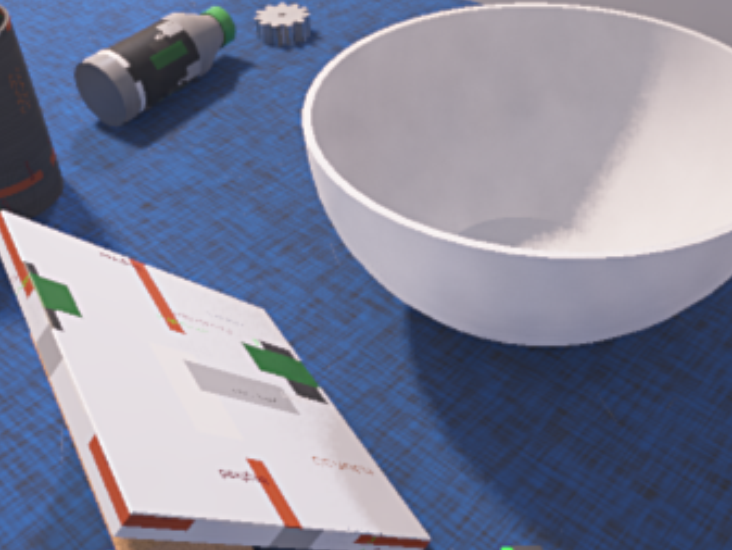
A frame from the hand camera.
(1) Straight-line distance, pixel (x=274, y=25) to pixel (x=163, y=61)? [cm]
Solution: 12.4 cm
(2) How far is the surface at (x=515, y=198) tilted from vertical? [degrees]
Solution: 53 degrees
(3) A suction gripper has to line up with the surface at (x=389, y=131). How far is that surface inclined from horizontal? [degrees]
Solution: 62 degrees
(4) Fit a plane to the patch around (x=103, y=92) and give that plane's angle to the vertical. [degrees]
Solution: 0 degrees
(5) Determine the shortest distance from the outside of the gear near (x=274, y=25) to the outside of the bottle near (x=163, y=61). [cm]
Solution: 3.0 cm
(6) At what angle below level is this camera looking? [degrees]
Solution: 41 degrees
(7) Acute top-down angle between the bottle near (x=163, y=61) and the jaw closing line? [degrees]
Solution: 57 degrees
